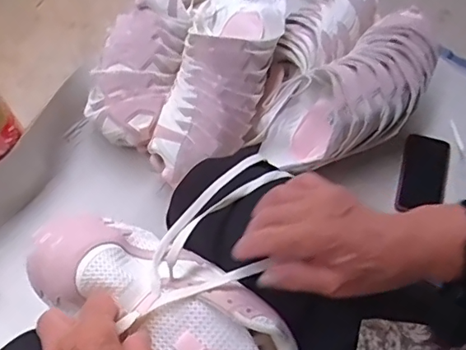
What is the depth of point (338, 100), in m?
0.861
